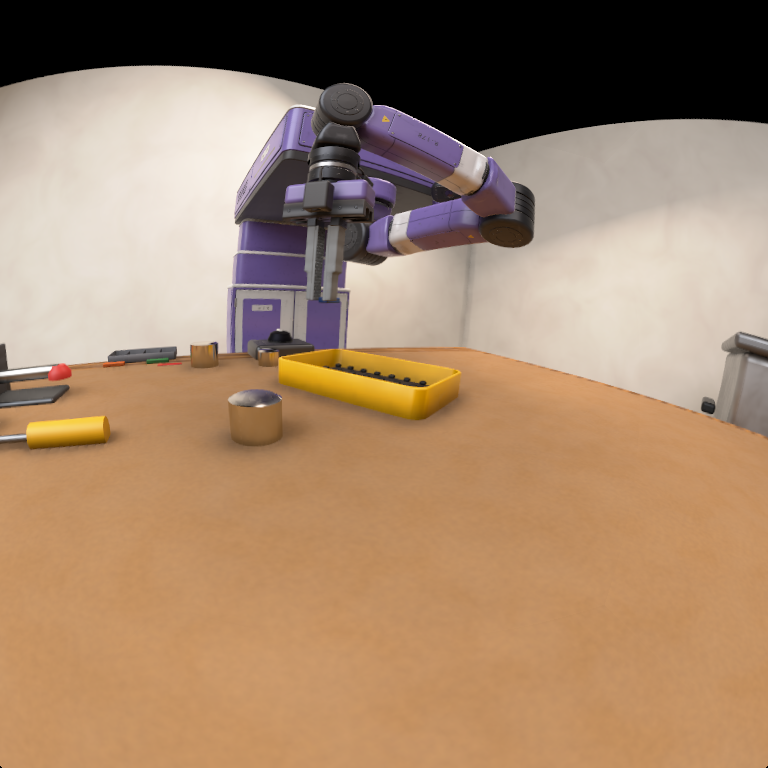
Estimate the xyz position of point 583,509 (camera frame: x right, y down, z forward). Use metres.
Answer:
(0.146, 0.092, 0.196)

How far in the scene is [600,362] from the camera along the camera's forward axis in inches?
71.94

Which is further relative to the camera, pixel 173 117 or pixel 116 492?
pixel 173 117

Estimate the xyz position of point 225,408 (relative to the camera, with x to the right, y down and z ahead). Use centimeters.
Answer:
(-18.2, 2.8, 34.4)

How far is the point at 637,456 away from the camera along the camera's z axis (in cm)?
28.2

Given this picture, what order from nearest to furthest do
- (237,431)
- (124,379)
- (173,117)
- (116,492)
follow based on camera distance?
(116,492)
(237,431)
(124,379)
(173,117)

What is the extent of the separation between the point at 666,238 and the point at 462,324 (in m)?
1.853

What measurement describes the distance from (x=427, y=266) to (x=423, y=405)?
2318 millimetres

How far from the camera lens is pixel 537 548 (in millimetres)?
161

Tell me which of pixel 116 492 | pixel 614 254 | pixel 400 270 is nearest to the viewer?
pixel 116 492

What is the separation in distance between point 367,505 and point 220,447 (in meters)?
0.142

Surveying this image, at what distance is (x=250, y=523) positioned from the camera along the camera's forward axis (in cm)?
16.8

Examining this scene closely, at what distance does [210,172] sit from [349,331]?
140.3 cm

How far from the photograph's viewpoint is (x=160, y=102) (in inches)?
42.33

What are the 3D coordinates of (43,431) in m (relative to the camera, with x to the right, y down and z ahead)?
(-0.309, 0.043, 0.178)

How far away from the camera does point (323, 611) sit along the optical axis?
4.58 inches

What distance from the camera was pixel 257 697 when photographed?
70 mm

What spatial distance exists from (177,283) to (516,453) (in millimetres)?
1890

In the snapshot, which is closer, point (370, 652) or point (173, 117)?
point (370, 652)

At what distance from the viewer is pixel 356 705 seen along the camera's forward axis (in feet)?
0.241

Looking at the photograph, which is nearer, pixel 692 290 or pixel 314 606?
pixel 314 606

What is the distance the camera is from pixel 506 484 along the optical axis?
0.234 meters

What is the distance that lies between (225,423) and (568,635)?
0.326m
